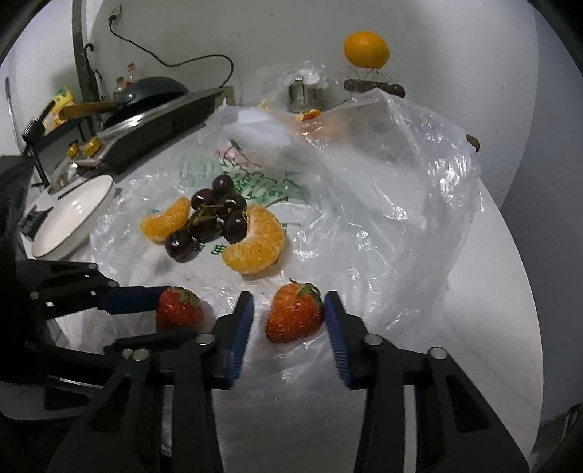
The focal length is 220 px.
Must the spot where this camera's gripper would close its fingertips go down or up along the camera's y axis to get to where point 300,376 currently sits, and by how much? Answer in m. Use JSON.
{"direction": "down", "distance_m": 0.043}

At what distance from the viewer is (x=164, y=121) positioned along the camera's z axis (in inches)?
15.07

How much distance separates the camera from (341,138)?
151 millimetres

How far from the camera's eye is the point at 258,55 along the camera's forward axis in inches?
19.00

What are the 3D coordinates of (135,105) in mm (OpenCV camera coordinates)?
(-394, -343, 403)

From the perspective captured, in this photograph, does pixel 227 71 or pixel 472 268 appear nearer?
pixel 472 268

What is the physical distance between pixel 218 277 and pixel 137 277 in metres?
0.08

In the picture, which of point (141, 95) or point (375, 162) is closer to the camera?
point (375, 162)

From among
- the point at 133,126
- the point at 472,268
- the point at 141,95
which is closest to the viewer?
the point at 472,268

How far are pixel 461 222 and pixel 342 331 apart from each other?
0.07 meters

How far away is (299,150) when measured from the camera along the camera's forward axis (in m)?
0.20

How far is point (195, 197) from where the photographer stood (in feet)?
0.69

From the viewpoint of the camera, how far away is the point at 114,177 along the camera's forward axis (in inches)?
13.40

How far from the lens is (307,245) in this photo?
179 millimetres

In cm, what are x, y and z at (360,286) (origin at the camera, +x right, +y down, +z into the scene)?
(4.8, 3.2, 14.2)

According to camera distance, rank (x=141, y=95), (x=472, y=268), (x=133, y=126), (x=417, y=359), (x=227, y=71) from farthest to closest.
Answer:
1. (x=227, y=71)
2. (x=141, y=95)
3. (x=133, y=126)
4. (x=472, y=268)
5. (x=417, y=359)

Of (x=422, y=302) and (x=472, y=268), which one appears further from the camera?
(x=472, y=268)

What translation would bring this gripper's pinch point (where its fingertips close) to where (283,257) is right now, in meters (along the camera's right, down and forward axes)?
(-0.005, -0.021, 0.046)

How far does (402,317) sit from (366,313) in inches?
1.22

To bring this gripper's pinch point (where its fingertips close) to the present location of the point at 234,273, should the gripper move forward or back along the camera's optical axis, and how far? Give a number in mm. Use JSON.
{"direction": "forward", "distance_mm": 41}

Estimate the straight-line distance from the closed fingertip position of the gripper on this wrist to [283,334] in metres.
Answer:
0.02

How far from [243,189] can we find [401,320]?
20.9 centimetres

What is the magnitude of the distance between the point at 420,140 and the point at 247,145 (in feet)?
0.53

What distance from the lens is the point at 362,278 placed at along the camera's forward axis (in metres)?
0.14

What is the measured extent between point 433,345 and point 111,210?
0.34 m

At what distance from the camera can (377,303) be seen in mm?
128

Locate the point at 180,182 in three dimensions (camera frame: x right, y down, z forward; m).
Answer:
(-0.134, -0.068, 0.250)
